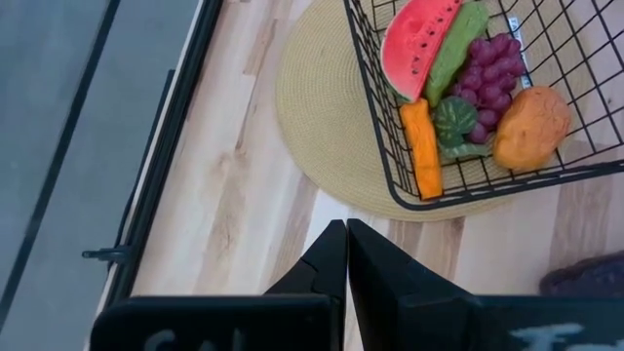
estimated depth of the surface at (276, 116):
436 millimetres
the surface at (445, 237) z distance from camera:
358 millimetres
the surface at (439, 114) distance to camera:
346 millimetres
the surface at (364, 175) range from camera:
391 millimetres
